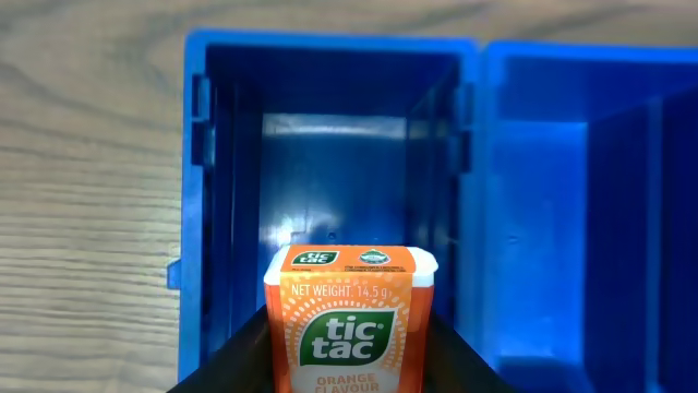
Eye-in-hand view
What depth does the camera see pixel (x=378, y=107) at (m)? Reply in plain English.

About 0.186 metres.

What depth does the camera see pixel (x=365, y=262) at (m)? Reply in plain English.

About 0.075 metres.

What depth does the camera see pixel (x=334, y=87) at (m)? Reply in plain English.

About 0.160 metres.

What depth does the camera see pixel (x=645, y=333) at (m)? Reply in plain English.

About 0.165 metres.

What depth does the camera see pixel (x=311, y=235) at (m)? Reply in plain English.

About 0.197 metres.

